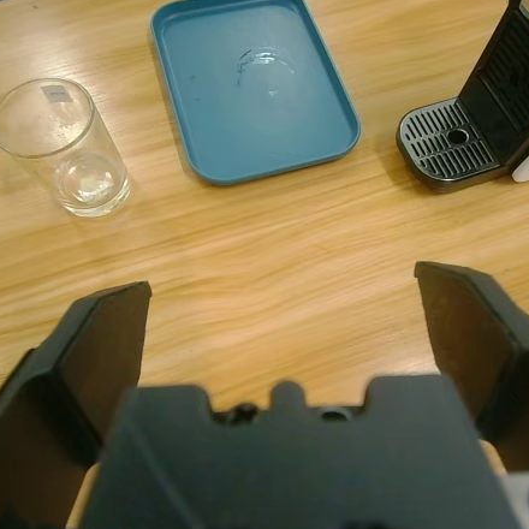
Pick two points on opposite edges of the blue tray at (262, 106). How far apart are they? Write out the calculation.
True span ≈ 16.9 cm
Edge pixels: (173, 102), (329, 59)
Apparent span = √((329 - 173)² + (102 - 59)²) = 162 px
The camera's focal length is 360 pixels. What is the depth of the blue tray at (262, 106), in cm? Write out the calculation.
Distance = focal length × true span / apparent span = 360 × 16.9 / 162 = 37.6 cm
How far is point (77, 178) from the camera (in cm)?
27.6
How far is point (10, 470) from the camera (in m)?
0.065
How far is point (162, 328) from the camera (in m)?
0.294
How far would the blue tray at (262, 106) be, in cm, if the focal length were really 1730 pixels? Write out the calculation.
Distance = focal length × true span / apparent span = 1730 × 16.9 / 162 = 180.5 cm
